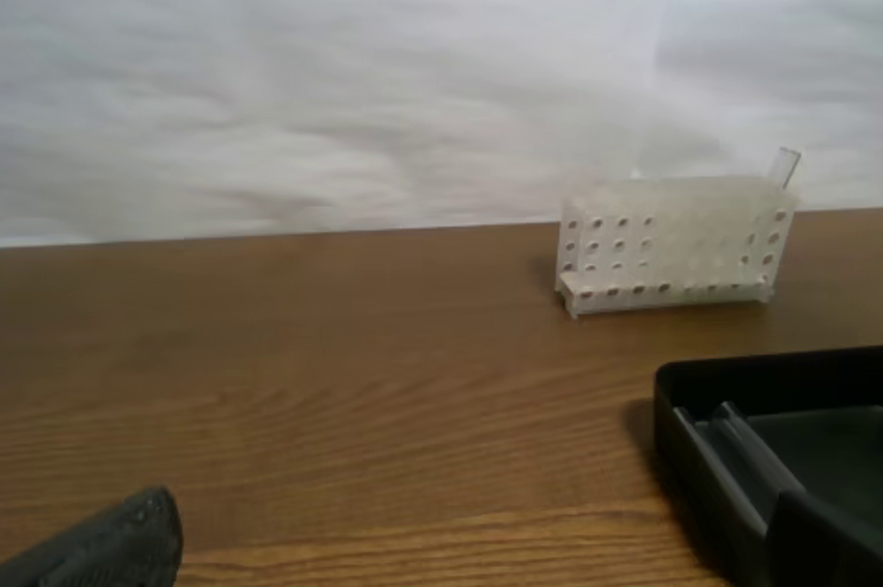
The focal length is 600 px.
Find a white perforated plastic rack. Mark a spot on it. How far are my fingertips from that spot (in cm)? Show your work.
Where the fingertips would meet: pixel (470, 526), depth ≈ 9.7 cm
White perforated plastic rack: pixel (670, 240), depth ≈ 47.3 cm
Ahead = object depth - fingertip depth = 47.3 - 9.7 = 37.6 cm
Right of the fingertips ≈ 15.7 cm
Down from the fingertips ≈ -8.6 cm
Distance = √(ahead² + right² + down²) = √(37.6² + 15.7² + (-8.6)²) = 41.6 cm
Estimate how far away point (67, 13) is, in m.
0.477
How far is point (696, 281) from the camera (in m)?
0.497
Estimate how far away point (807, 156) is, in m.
0.664
